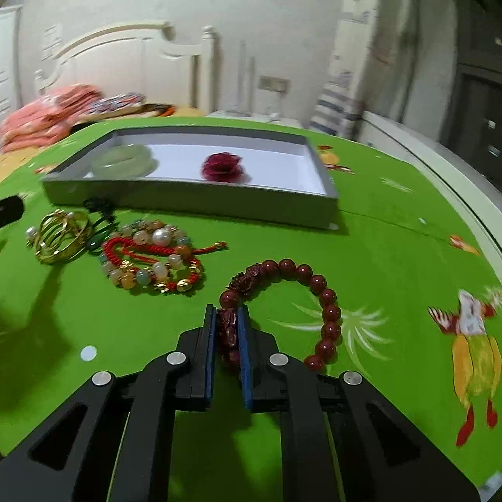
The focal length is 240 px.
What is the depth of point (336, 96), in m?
0.815
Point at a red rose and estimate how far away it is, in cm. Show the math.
Position in the image: (224, 166)
Edge pixels: (202, 165), (242, 167)
Apparent size = √((242 − 202)² + (167 − 165)²) = 40 px
Real size ≈ 4.1 cm
Distance = focal length × real size ÷ apparent size = 240 × 4.1 ÷ 40 = 24.6 cm
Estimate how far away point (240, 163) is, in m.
0.272
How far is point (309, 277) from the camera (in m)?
0.148
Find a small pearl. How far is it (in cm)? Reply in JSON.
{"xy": [161, 238], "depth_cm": 16.3}
